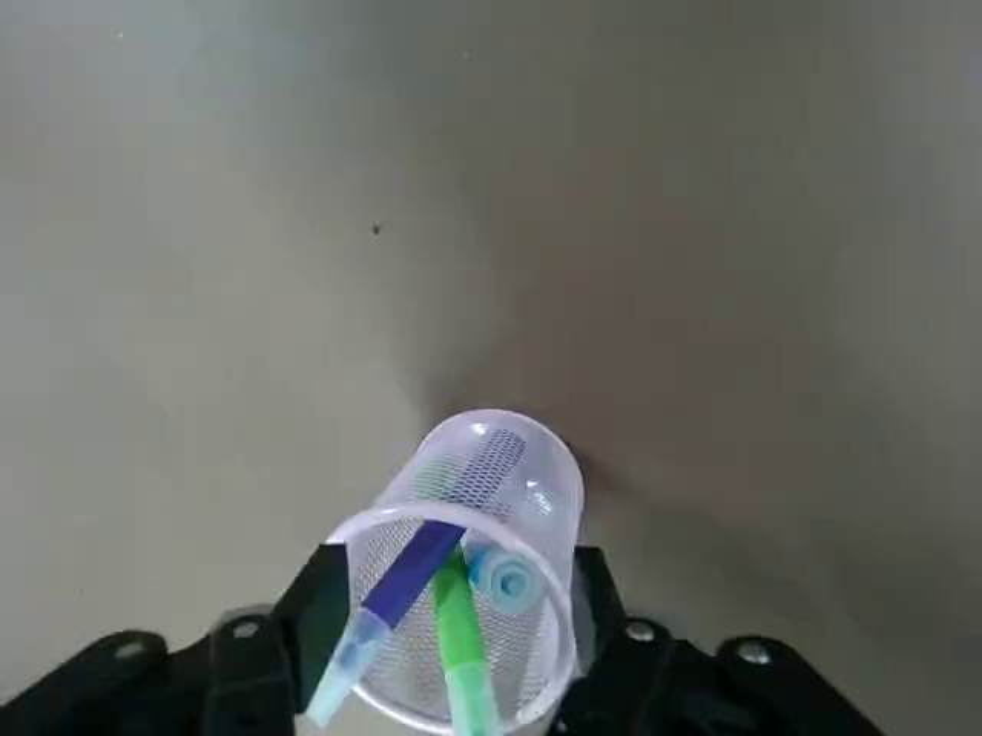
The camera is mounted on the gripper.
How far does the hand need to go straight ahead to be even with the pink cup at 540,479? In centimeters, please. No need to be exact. 7 cm ahead.
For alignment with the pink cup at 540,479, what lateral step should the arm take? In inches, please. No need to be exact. Maybe 1 in to the right.
